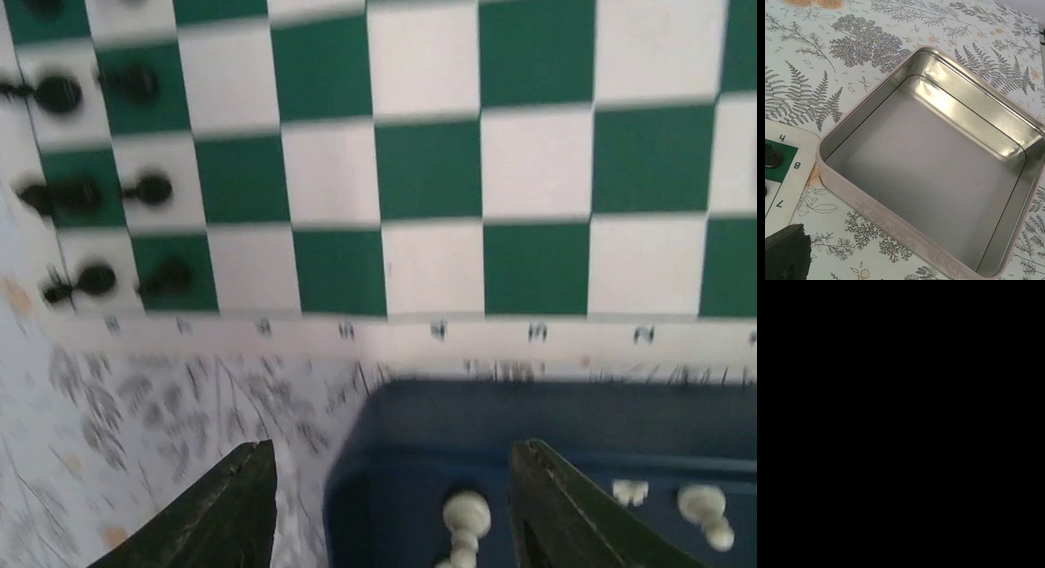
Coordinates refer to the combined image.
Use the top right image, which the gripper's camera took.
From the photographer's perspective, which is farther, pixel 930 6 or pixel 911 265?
pixel 930 6

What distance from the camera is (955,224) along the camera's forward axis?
0.896ft

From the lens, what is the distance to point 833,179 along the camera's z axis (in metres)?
0.228

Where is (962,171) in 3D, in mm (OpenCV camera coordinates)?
(65, 37, 302)

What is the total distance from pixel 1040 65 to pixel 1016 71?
56mm

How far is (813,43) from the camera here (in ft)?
1.107

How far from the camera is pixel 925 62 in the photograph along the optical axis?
0.321m

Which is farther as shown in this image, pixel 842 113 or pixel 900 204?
pixel 842 113

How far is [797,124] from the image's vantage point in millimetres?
287

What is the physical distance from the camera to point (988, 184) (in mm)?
302

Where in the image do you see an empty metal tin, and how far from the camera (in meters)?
(936,159), 0.303 meters

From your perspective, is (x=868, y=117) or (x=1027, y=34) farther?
(x=1027, y=34)

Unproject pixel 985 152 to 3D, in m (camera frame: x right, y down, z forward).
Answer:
(0.099, 0.015, 0.322)

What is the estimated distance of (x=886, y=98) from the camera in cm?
32.3

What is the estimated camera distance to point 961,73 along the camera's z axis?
0.309m

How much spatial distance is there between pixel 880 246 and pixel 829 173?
8.4cm

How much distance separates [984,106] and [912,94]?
0.090m

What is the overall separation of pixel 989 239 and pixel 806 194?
0.612ft
